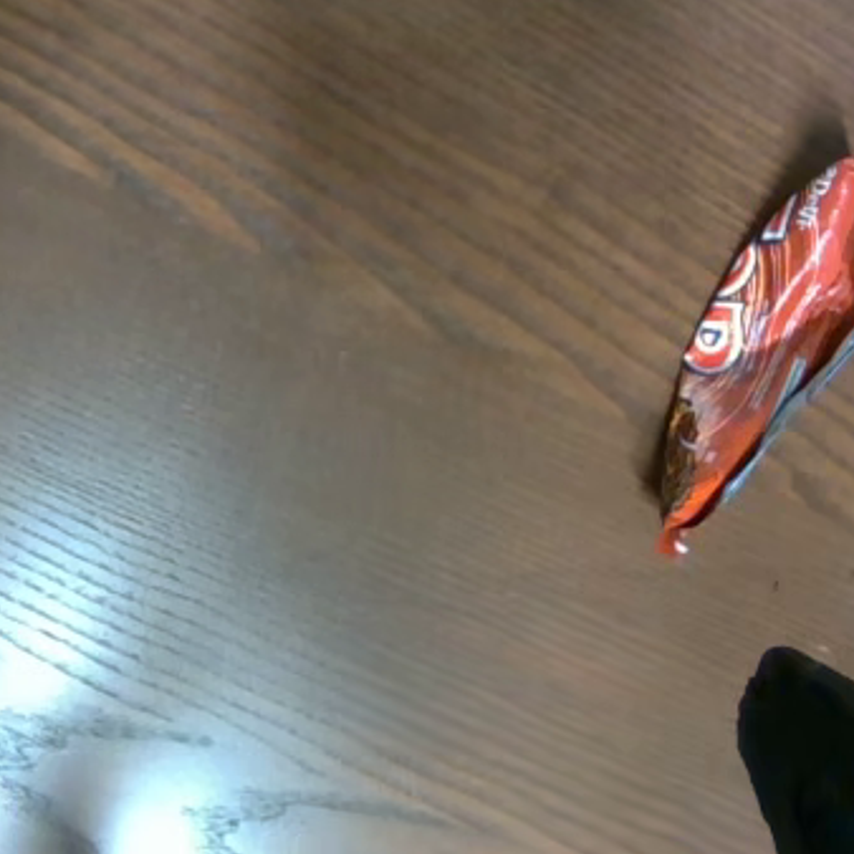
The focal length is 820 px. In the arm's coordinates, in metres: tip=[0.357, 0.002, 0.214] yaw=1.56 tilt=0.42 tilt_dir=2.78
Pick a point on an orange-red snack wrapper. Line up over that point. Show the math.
Orange-red snack wrapper: pixel (792, 312)
Going straight down, the gripper lands at: (256, 453)
Error right in the picture ≈ 0.203 m
Error up in the picture ≈ 0.057 m
Picture right, in the arm's axes = (cos(yaw), sin(yaw)) = (cos(1.56), sin(1.56)) = (0.011, 1.000)
Picture up, in the arm's axes = (-sin(yaw), cos(yaw)) = (-1.000, 0.011)
Move = error right × picture right + error up × picture up = 0.203 × (0.011, 1.000) + 0.057 × (-1.000, 0.011) = (-0.055, 0.204) m
Target = tip + move = (0.357, 0.002) + (-0.055, 0.204) = (0.302, 0.206) m
Distance to move = √((-0.055)² + 0.204²) = 0.211 m
Lined up already (within 0.02 m)? 0.211 ≥ 0.02, so no
